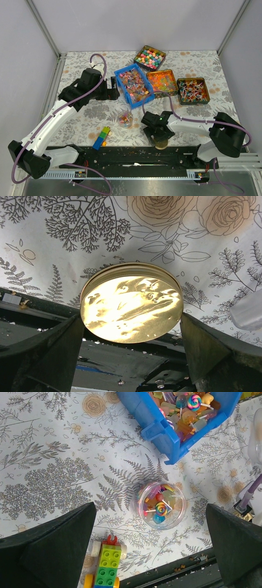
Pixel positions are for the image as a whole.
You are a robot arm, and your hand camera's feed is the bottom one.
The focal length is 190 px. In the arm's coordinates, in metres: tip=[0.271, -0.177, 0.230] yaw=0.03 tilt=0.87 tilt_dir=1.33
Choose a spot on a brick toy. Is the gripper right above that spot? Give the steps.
Brick toy: at (105, 568)
Going straight down, the gripper lands at: (115, 488)
Error right in the image: about -0.023 m
Error up in the image: about -0.129 m
Image right, in the arm's axes = (cos(yaw), sin(yaw)) = (cos(0.03), sin(0.03)) = (1.000, 0.030)
Image up, in the arm's axes = (-sin(yaw), cos(yaw)) = (-0.030, 1.000)
Move = error right * image right + error up * image up = -0.023 * (1.000, 0.030) + (-0.129) * (-0.030, 1.000) = (-0.019, -0.130) m
New position = tip + move = (0.271, -0.177) + (-0.019, -0.130) = (0.252, -0.307) m
Length of the move = sqrt((-0.019)^2 + (-0.130)^2) = 0.131 m
Lined up (within 0.02 m)? 0.131 >= 0.02, so no
